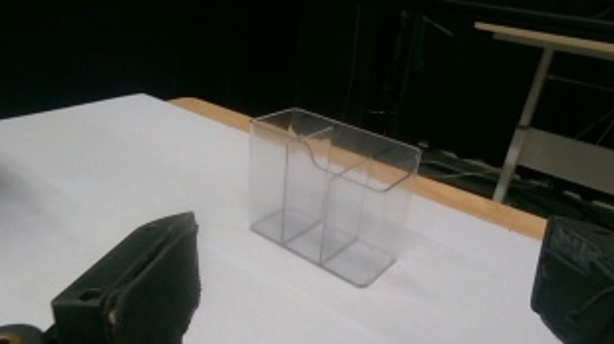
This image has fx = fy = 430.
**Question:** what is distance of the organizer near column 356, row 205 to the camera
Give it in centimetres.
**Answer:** roughly 30.7 cm

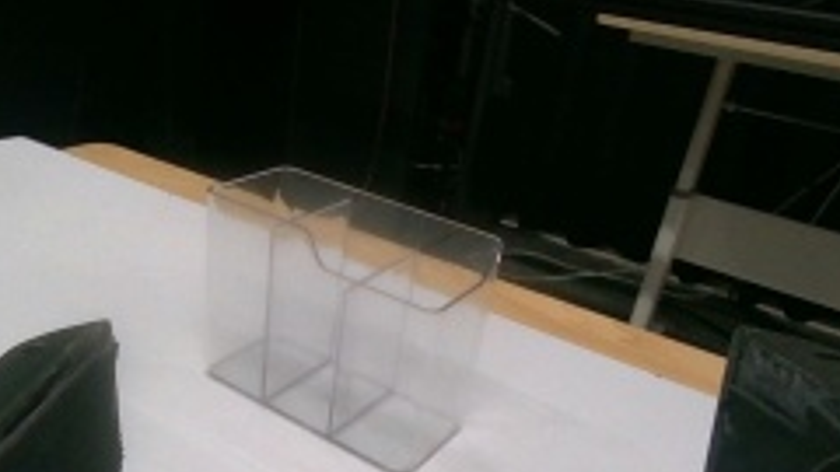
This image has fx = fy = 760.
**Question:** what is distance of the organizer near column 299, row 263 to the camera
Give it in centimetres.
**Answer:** roughly 33.1 cm

